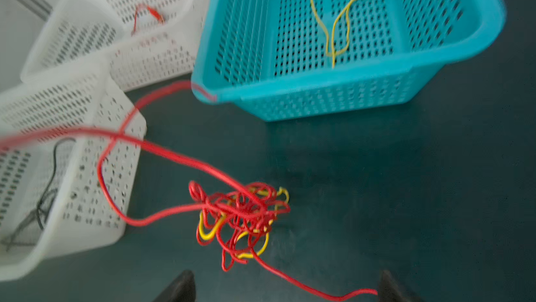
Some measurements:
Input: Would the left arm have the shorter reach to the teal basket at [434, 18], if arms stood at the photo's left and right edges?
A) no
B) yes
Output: A
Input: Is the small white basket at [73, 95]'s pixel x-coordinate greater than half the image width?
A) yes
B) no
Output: B
